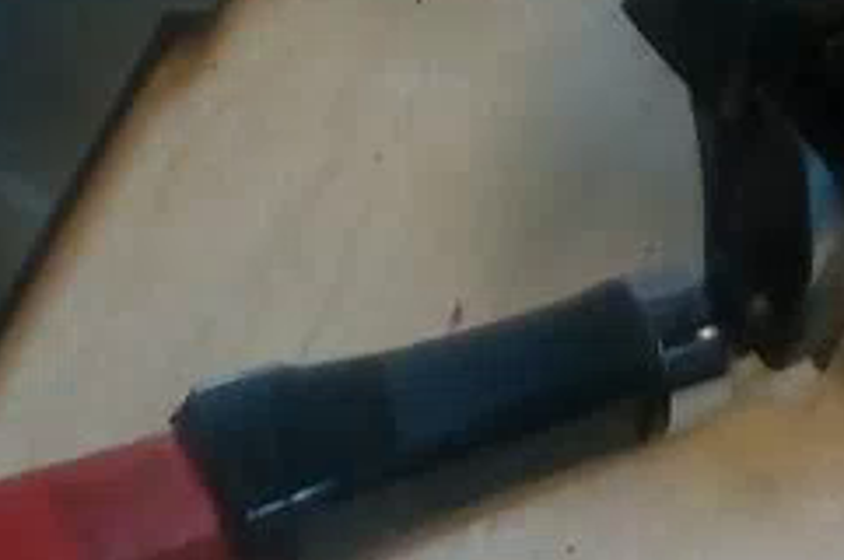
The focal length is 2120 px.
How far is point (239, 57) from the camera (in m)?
0.37
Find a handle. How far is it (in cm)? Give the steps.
Location: (330, 456)
Opposite edges: (221, 503), (700, 306)
Apparent span = sqrt((700 - 221)**2 + (503 - 306)**2) = 518 px
True span ~ 7.8 cm
Depth = focal length * true span / apparent span = 2120 * 7.8 / 518 = 31.9 cm
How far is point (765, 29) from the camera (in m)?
0.26
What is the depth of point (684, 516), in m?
0.34
